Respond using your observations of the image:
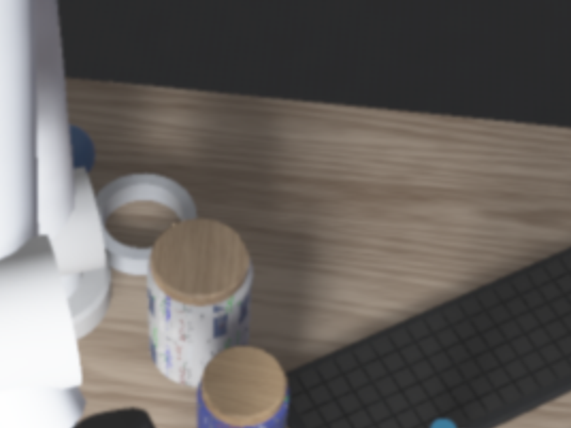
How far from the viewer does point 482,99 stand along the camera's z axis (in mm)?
2592

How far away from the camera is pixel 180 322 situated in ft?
4.233

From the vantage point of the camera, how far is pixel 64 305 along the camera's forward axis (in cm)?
85.1

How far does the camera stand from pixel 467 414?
1353 millimetres

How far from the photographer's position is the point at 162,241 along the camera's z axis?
1294mm
